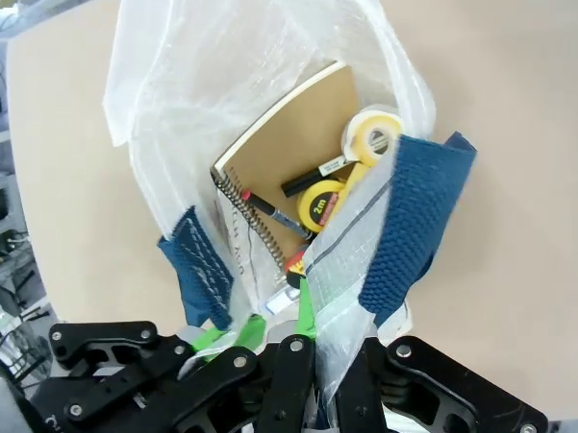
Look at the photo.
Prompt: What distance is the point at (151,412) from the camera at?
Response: 8.0 cm

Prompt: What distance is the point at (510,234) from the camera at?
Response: 34.0 cm

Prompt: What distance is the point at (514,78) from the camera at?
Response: 28.3 cm

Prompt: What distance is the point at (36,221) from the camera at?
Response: 54.1 cm

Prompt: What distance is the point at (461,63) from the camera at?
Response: 29.5 cm

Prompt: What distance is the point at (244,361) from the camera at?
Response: 10.2 cm

